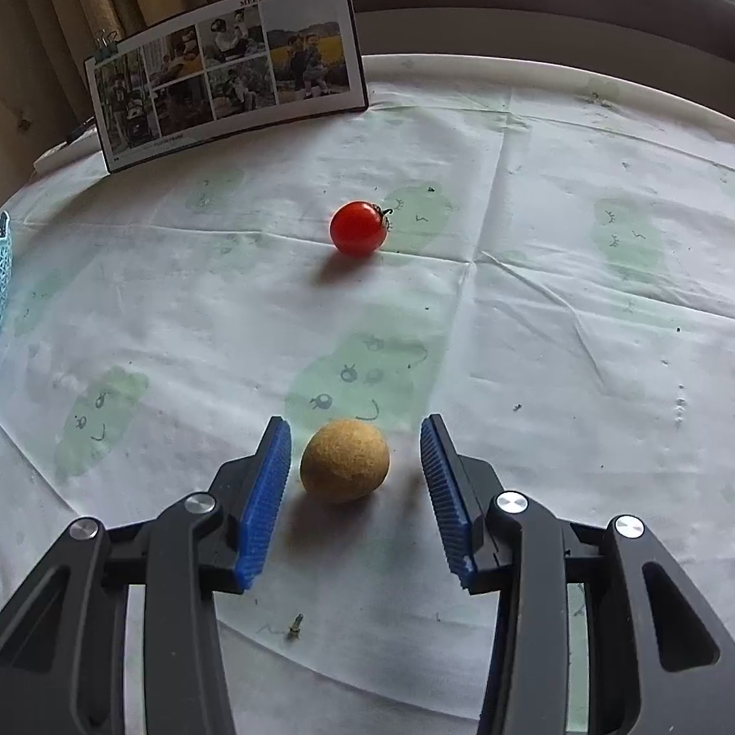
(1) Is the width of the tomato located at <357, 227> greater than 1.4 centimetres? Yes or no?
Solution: yes
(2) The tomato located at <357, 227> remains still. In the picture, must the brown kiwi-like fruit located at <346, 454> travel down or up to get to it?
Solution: up
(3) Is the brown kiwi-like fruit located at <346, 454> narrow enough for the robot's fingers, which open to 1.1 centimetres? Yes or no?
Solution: no
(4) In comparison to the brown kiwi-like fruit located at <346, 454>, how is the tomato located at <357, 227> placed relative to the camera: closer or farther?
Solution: farther
